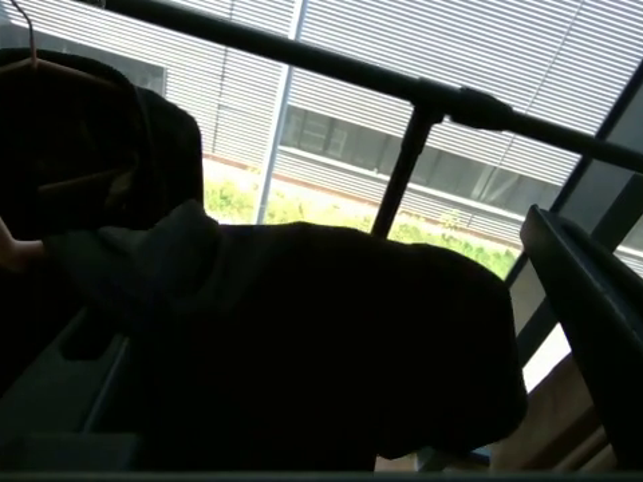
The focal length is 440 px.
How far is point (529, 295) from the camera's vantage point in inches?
40.83

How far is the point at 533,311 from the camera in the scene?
3.327ft

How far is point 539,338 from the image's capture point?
3.522 feet

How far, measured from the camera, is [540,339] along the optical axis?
1.076 m
